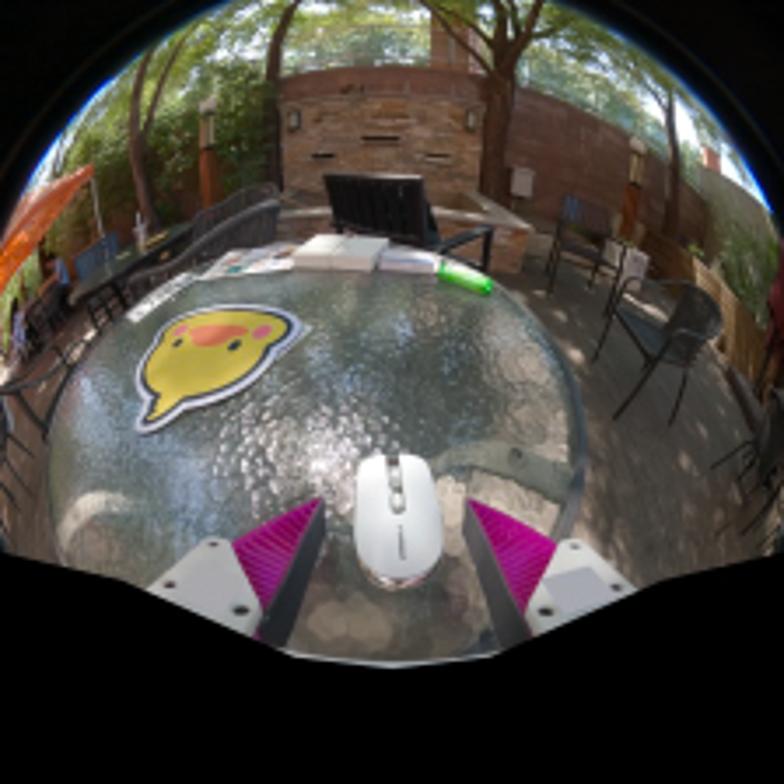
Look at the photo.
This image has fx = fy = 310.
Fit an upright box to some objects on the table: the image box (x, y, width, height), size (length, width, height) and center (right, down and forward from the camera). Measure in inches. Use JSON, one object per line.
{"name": "white computer mouse", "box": [354, 455, 90, 133], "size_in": [3.7, 2.2, 1.0], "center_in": [0.1, 3.4, 7.6]}

